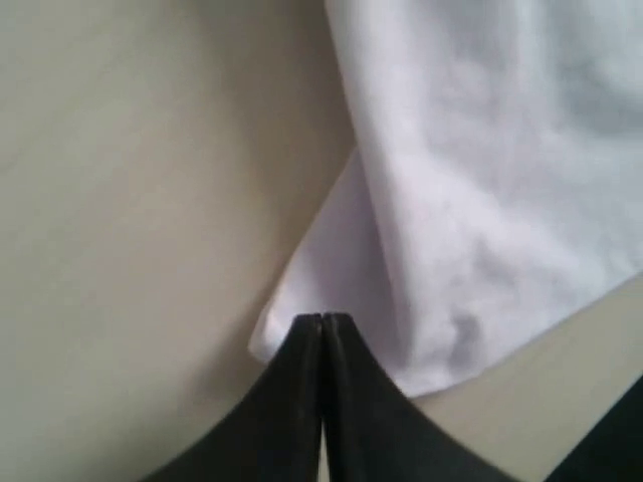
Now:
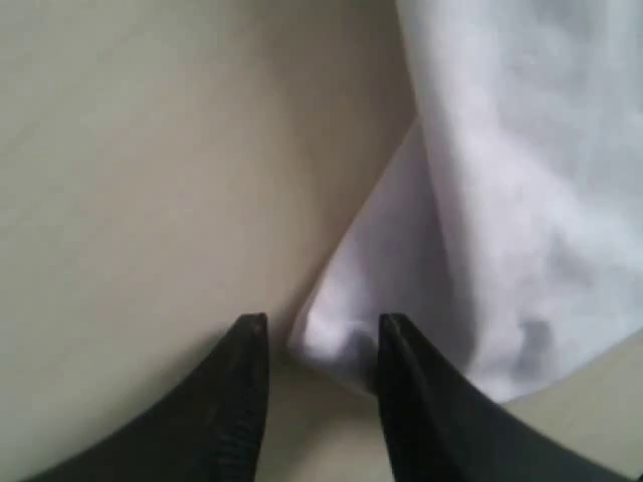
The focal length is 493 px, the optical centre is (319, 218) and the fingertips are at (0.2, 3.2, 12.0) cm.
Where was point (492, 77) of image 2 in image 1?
[419, 104]
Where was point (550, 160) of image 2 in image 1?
[474, 175]
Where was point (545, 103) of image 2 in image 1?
[467, 125]
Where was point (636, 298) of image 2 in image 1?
[555, 294]
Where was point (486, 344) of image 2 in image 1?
[422, 340]
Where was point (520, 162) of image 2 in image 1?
[448, 177]
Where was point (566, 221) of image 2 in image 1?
[490, 229]
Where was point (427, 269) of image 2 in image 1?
[371, 274]
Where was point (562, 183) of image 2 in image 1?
[485, 195]
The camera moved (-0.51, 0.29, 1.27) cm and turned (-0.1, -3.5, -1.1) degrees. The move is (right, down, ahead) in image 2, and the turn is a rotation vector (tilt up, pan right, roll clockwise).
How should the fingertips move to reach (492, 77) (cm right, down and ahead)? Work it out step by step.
Match in image 1: (419, 104)
Lens distortion: small
Corrected for the turn = (419, 104) rotated by (0.1, 3.5, 1.1) degrees = (453, 104)
Shift in x = 453 - 492 = -39 px
Pixels from centre = 453 - 319 = 134 px
Depth = (focal length × move right - pixels from centre × move ahead) / shift = (493 × (-0.51) - 134 × 1.27) / (-39) = (-251.43 - 170.18) / (-39) = -421.61 / (-39) = 10.8 cm
Right of the camera = (x - centre x) × depth / focal length = (492 - 319) × 10.8 / 493 = 3.8 cm
Down from the camera = (y - centre y) × depth / focal length = (77 - 218) × 10.8 / 493 = -3.1 cm
Offset = (right, down, depth) - fingertips = (3.8, -3.1, 10.8) - (0.2, 3.2, 12.0) = (3.6, -6.3, -1.2) cm
Between the fingers? no
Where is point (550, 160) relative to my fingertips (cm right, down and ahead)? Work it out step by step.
Match in image 1: (474, 175)
Lens distortion: small
Corrected for the turn = (474, 175) rotated by (0.1, 3.5, 1.1) degrees = (509, 177)
Shift in x = 509 - 550 = -41 px
Pixels from centre = 509 - 319 = 190 px
Depth = (focal length × move right - pixels from centre × move ahead) / shift = (493 × (-0.51) - 190 × 1.27) / (-41) = (-251.43 - 241.3) / (-41) = -492.73 / (-41) = 12.0 cm
Right of the camera = (x - centre x) × depth / focal length = (550 - 319) × 12.0 / 493 = 5.6 cm
Down from the camera = (y - centre y) × depth / focal length = (160 - 218) × 12.0 / 493 = -1.4 cm
Offset = (right, down, depth) - fingertips = (5.6, -1.4, 12.0) - (0.2, 3.2, 12.0) = (5.4, -4.6, 0.0) cm
Between the fingers? no
